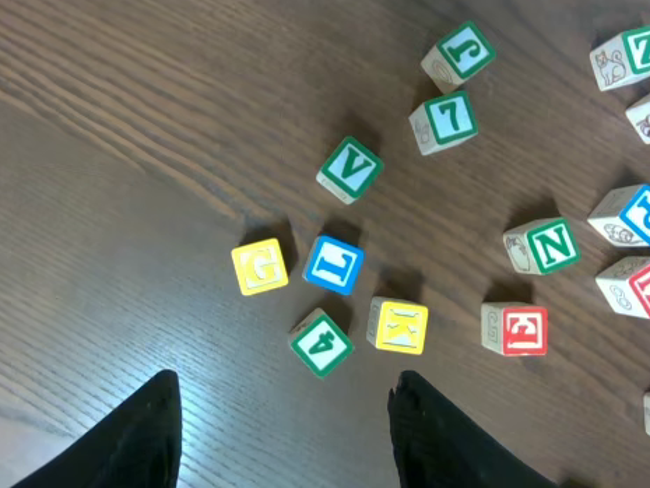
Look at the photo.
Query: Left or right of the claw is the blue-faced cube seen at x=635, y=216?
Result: Right
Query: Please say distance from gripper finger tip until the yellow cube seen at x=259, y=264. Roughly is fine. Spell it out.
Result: Nineteen centimetres
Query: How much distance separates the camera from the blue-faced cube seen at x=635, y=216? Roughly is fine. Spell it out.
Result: Twenty-nine centimetres
